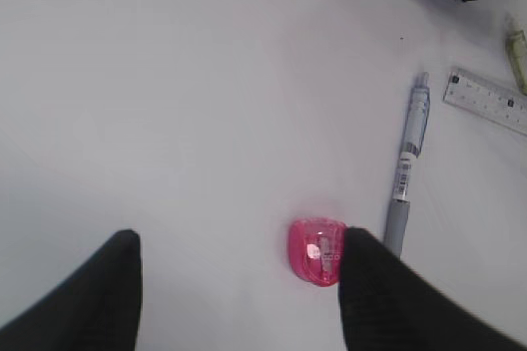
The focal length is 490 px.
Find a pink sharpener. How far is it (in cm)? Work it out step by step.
Position in the image: (315, 238)
Opposite edges: (309, 281), (319, 218)
Apparent span = sqrt((319 - 309)^2 + (281 - 218)^2) = 64 px
True span: about 3.9 cm
Depth = focal length * true span / apparent span = 490 * 3.9 / 64 = 29.9 cm
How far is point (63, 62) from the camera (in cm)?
28.0
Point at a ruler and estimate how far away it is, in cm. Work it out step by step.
Position in the image: (470, 92)
Opposite edges: (493, 121), (507, 89)
Apparent span = sqrt((507 - 493)^2 + (121 - 89)^2) = 35 px
True span: about 2.8 cm
Depth = focal length * true span / apparent span = 490 * 2.8 / 35 = 39.2 cm
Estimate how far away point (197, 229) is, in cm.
29.6
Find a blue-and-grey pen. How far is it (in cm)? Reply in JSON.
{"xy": [419, 99], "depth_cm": 34.7}
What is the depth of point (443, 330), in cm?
7.6
